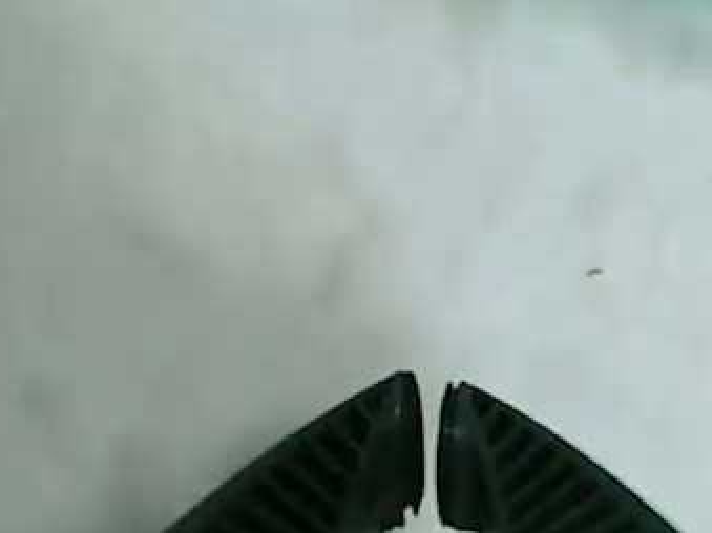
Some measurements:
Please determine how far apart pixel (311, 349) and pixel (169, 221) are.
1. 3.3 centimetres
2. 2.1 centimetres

1.

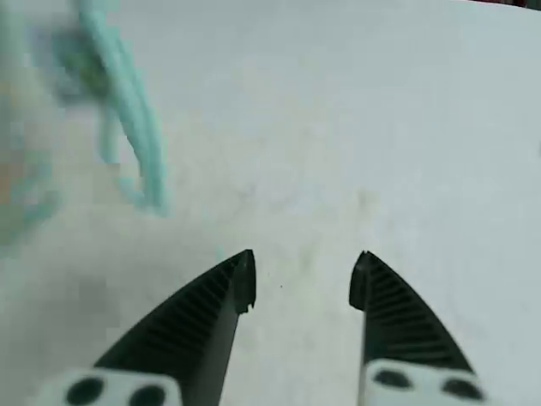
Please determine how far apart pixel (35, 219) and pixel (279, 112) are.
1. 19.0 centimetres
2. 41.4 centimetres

1.

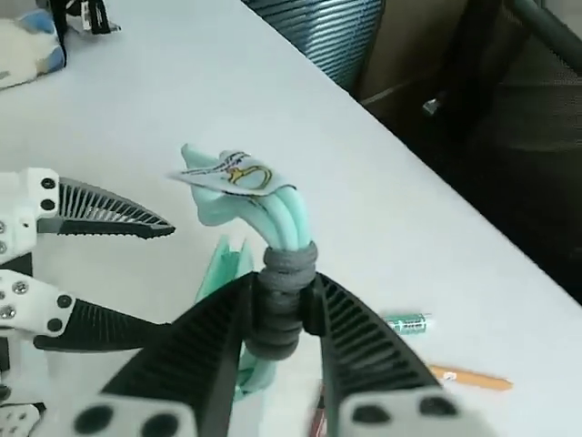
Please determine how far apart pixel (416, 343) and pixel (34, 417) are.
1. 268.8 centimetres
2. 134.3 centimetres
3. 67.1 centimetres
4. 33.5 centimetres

4.

